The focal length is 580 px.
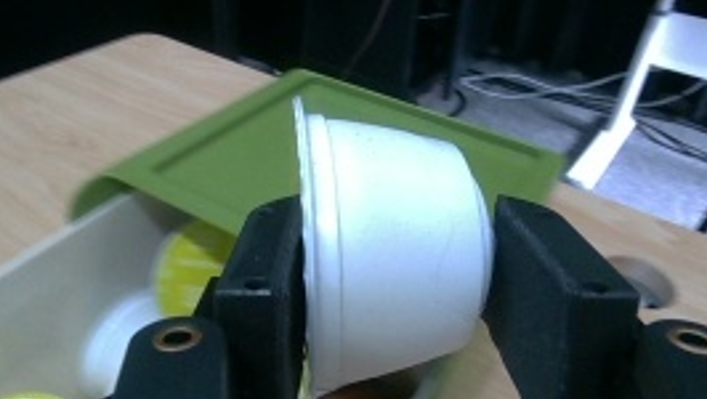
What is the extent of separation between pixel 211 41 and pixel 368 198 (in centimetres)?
159.6

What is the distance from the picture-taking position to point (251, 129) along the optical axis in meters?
0.247

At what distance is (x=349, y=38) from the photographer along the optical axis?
1.660m

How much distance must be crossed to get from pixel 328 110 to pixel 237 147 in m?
0.055

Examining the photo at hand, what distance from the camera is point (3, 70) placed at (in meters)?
1.042

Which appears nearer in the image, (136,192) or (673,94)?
(136,192)

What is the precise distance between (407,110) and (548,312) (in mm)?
200

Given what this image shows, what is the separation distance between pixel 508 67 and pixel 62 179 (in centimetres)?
205.3

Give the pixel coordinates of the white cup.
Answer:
(392,254)

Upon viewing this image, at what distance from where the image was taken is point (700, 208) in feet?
5.067

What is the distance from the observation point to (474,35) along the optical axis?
2183 millimetres

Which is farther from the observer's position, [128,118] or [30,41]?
[30,41]

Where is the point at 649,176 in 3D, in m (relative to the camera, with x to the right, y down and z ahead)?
(0.843, -0.063, 1.660)

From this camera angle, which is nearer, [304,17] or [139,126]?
[139,126]

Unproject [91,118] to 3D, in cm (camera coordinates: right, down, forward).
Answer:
(-22.7, -7.0, 49.7)

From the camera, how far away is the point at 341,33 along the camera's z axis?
1661 mm

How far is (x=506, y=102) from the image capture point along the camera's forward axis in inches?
79.37

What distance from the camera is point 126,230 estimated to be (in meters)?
0.219
